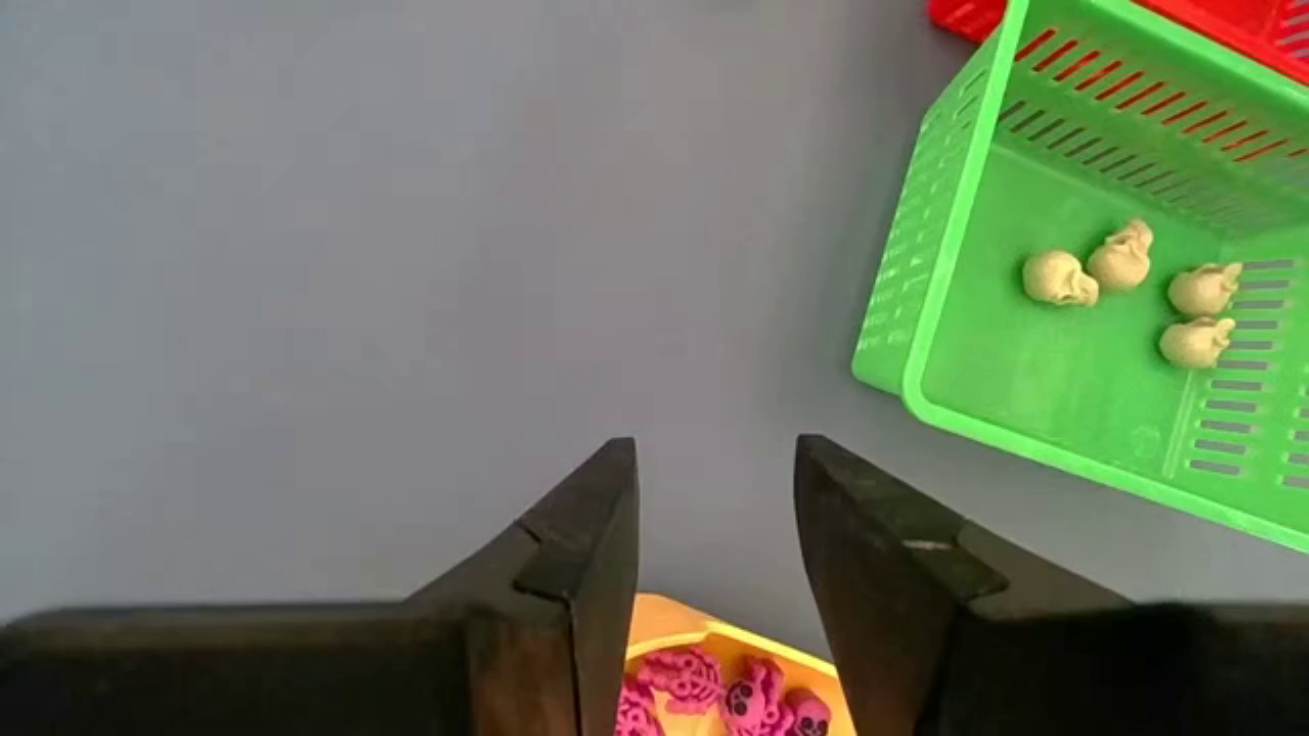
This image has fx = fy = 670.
Prompt: How far does the camera sit from the green basket, in inches? Round it.
Response: 8

